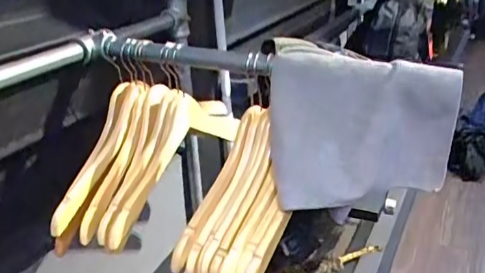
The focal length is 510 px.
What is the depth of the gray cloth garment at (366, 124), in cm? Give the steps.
Endpoints: (270, 107), (459, 107)
True span ≈ 25.7 cm
Apparent span = 459 - 270 = 189 px
Distance from the camera = focal length * true span / apparent span = 510 * 25.7 / 189 = 69.3 cm
